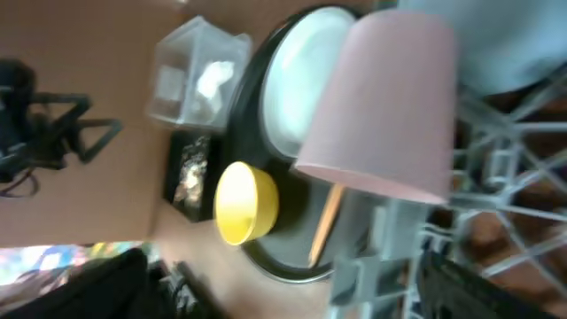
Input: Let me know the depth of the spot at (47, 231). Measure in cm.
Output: 81.1 centimeters
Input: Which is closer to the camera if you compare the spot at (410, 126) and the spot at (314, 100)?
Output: The spot at (410, 126)
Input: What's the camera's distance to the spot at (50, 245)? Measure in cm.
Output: 82.3 centimeters
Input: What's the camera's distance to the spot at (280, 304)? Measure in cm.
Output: 39.0 centimeters
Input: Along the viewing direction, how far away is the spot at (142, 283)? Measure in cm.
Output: 9.2 centimeters
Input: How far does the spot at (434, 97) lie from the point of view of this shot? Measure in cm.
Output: 12.6 centimeters
